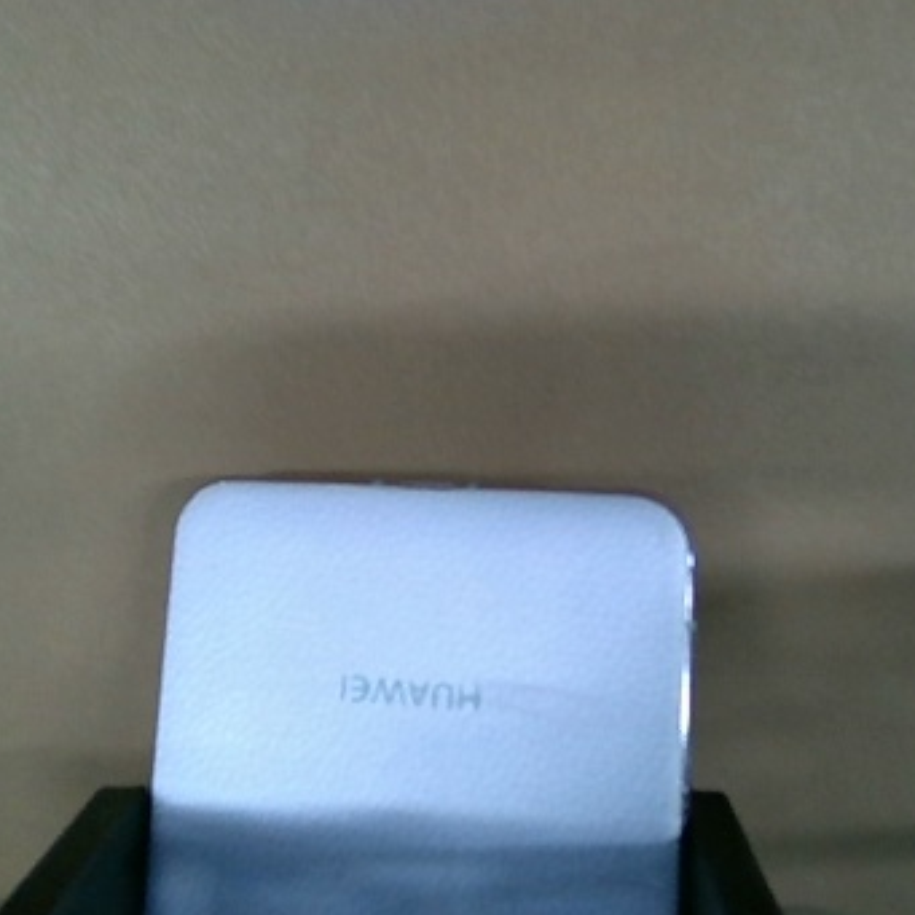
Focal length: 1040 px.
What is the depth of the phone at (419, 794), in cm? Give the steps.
Physical size ≈ 7.2 cm
Opposite edges: (153, 782), (683, 806)
Size in the image = √((683 − 153)² + (806 − 782)²) = 531 px
Distance from the camera = focal length × physical size ÷ size in the image = 1040 × 7.2 ÷ 531 = 14.1 cm
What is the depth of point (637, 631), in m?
0.140
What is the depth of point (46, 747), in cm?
16.7
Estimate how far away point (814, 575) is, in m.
0.172
